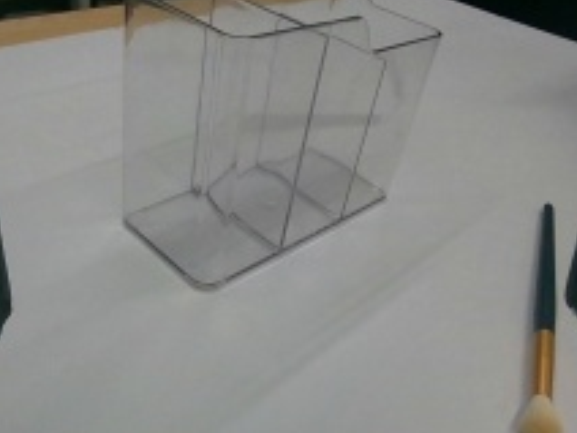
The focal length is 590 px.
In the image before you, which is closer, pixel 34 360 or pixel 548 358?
pixel 34 360

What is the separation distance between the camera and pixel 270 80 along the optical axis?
0.19 meters

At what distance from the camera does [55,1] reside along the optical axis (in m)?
1.85

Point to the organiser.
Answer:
(270, 153)

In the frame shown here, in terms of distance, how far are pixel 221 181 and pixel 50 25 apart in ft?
1.18

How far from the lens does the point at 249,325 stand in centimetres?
22.1

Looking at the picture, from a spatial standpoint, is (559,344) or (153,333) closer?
(153,333)

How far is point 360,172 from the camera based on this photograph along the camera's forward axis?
0.27 meters

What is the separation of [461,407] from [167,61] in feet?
0.51

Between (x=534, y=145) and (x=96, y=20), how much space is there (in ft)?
1.22

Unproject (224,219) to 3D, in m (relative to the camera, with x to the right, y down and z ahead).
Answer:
(-0.024, 0.001, 0.215)

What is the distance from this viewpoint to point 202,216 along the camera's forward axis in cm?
21.5

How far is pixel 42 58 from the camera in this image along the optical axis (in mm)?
381

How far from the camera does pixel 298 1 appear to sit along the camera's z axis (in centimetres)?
27.2

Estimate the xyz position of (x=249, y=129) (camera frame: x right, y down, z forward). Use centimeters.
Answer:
(-1.4, -2.9, 19.7)

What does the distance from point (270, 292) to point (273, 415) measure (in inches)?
2.28

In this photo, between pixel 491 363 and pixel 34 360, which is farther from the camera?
pixel 491 363

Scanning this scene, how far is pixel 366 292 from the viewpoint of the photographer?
248 millimetres

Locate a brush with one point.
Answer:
(542, 317)
